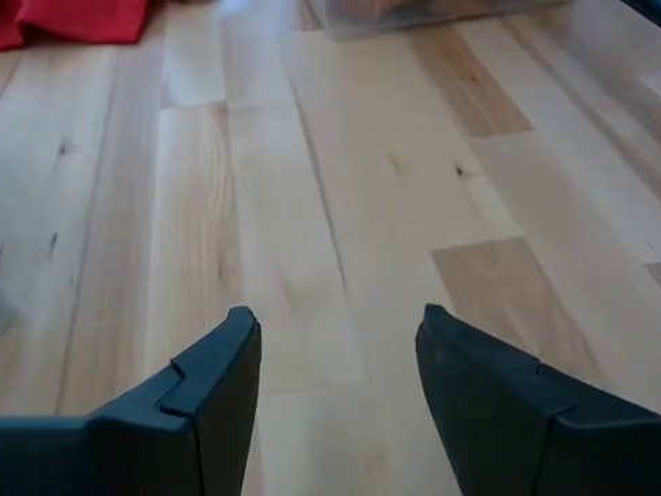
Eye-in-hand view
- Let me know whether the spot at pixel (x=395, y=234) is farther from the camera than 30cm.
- No
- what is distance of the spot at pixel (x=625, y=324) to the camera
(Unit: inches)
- 7.8in
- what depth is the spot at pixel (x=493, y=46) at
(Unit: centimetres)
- 34.3cm
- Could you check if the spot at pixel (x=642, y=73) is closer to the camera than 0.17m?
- No
